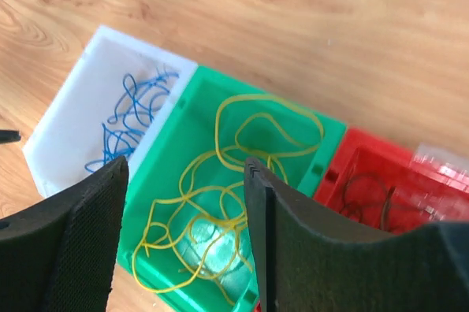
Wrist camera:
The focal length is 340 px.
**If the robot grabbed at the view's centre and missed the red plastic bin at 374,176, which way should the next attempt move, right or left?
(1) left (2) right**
2

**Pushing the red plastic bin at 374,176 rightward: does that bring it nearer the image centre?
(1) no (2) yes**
1

